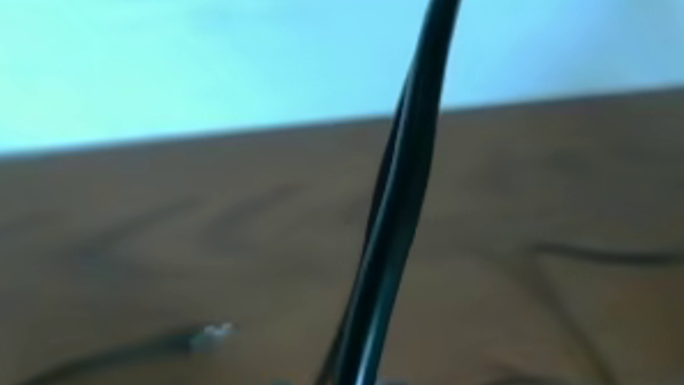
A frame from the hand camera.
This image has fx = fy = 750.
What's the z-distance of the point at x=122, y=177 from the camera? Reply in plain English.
The point at x=122, y=177 lies at roughly 22.2 inches from the camera.
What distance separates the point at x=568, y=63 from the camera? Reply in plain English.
The distance between the lens and the point at x=568, y=63 is 29.3 inches.
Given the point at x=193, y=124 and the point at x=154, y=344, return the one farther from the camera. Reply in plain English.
Comparing how far the point at x=193, y=124 and the point at x=154, y=344 are from the camera, the farther is the point at x=193, y=124.
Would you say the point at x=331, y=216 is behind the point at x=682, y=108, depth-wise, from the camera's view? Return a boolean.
false
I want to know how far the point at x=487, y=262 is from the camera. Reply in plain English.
Along the camera's viewing axis, the point at x=487, y=262 is 23.1 inches out.
